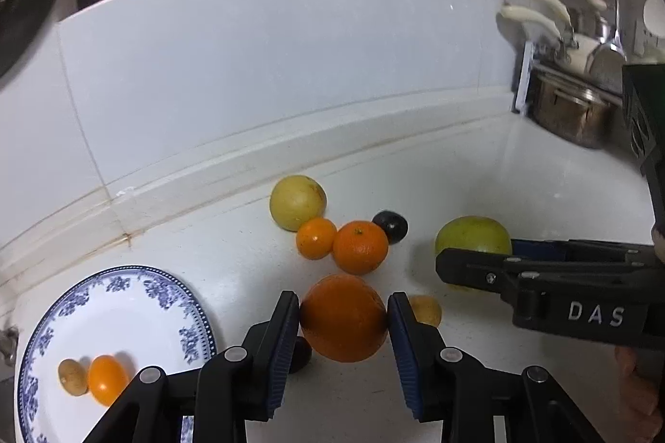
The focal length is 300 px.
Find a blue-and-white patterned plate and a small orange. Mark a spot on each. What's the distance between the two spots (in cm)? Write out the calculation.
Blue-and-white patterned plate: at (139, 315), depth ≈ 18.4 cm
Small orange: at (315, 237), depth ≈ 22.2 cm
Difference in the image plane ≈ 15.3 cm
Depth difference = 22.2 - 18.4 = 3.8 cm
Distance = sqrt(difference in the image plane^2 + depth difference^2) = sqrt(15.3^2 + 3.8^2) = 15.8 cm
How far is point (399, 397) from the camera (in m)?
0.150
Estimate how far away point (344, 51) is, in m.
0.300
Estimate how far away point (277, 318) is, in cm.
9.5
